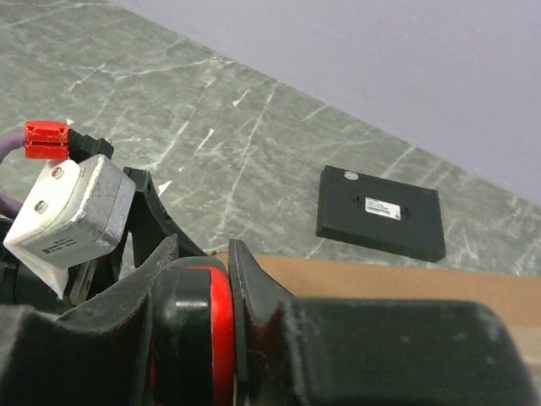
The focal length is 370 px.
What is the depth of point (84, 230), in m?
0.148
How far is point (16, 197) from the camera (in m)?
0.458
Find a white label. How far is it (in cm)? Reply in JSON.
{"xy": [377, 207], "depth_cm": 47.5}
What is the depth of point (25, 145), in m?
0.165
